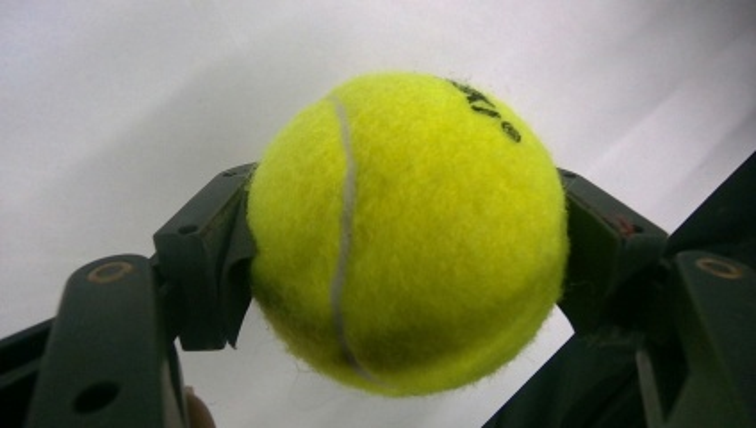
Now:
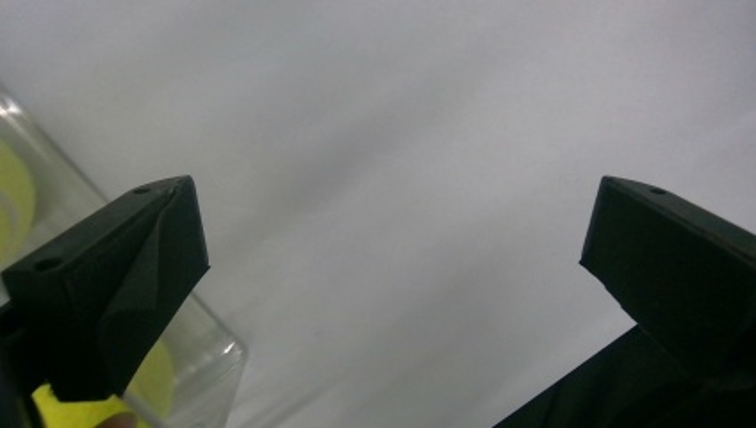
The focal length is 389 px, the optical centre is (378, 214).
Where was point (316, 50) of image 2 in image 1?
[176, 45]
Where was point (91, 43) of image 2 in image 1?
out of view
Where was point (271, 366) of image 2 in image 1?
out of view
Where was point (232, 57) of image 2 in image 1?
[52, 56]
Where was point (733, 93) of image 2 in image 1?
[646, 82]
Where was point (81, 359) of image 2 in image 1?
on the gripper
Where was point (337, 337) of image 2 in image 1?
[247, 401]
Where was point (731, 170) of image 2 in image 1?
[652, 160]
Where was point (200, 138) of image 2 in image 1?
[15, 168]
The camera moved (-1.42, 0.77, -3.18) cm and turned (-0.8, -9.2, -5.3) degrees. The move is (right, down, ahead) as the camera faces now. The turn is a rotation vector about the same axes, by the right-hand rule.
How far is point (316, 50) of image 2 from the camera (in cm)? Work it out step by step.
In image 1: (176, 45)
Lens distortion: small
Without the rotation = (176, 45) rotated by (0.8, 9.2, 5.3) degrees = (264, 35)
Parallax in x = 264 - 316 = -52 px
Pixels from centre = 264 - 378 = -114 px
Depth = (focal length · move right - pixels from centre · move ahead) / parallax = (389 · (-1.42) - (-114) · (-3.18)) / (-52) = (-552.38 - 362.52) / (-52) = -914.9 / (-52) = 17.6 cm
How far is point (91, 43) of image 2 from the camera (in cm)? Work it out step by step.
In image 1: out of view, so can't triangulate
Depth ≈ 15.8 cm
